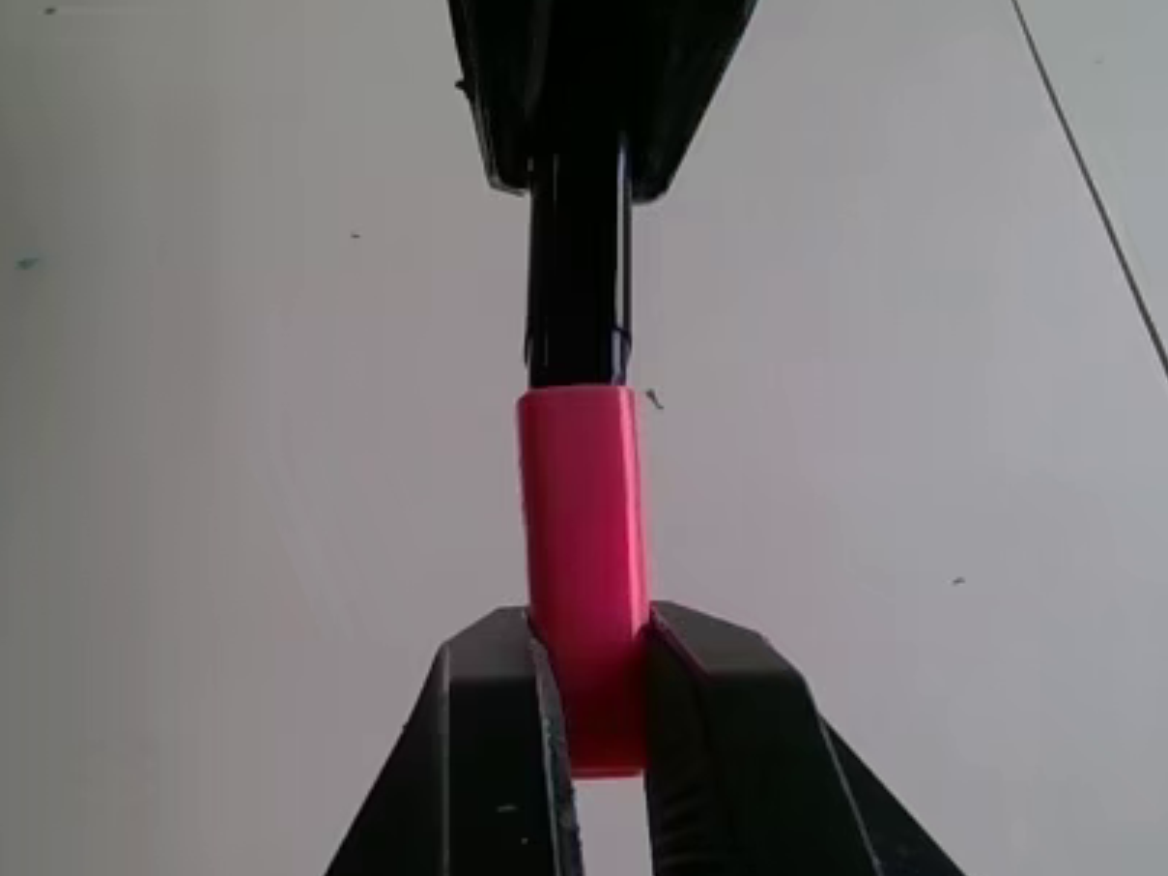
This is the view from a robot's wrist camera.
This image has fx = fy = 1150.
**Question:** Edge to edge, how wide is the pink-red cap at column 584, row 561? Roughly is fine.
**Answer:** Close to 10 millimetres.

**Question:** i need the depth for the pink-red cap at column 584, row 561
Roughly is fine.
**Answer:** About 97 millimetres.

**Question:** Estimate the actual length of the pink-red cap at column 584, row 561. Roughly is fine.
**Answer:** It's about 33 millimetres long.

